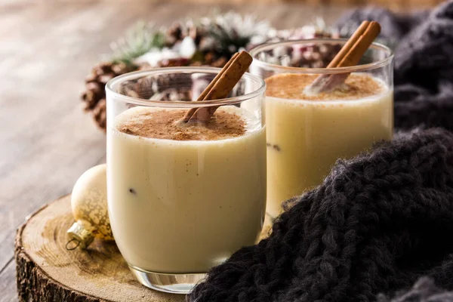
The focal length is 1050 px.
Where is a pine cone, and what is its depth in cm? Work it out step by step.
Position in the image: (99, 88)
Endpoints: (93, 117), (112, 62)
Size in pixels = √((112 - 93)² + (117 - 62)²) = 58 px
Actual size ≈ 4.4 cm
Depth = focal length × actual size / size in pixels = 1050 × 4.4 / 58 = 79.7 cm
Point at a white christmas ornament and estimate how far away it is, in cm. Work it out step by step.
Position in the image: (90, 208)
Endpoints: (84, 248), (95, 166)
Size in pixels = √((95 - 84)² + (248 - 166)²) = 83 px
Actual size ≈ 4.1 cm
Depth = focal length × actual size / size in pixels = 1050 × 4.1 / 83 = 51.9 cm
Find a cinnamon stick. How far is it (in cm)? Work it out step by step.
Position in the image: (347, 57)
Endpoints: (316, 92), (377, 22)
Size in pixels = √((377 - 316)² + (92 - 22)²) = 93 px
Actual size ≈ 4.6 cm
Depth = focal length × actual size / size in pixels = 1050 × 4.6 / 93 = 51.9 cm
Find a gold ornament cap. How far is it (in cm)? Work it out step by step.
Position in the image: (80, 235)
Endpoints: (72, 224), (88, 244)
Size in pixels = √((88 - 72)² + (244 - 224)²) = 26 px
Actual size ≈ 1.3 cm
Depth = focal length × actual size / size in pixels = 1050 × 1.3 / 26 = 52.5 cm
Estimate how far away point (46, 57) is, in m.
1.041
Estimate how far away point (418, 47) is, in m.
0.714
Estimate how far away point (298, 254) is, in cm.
46.0
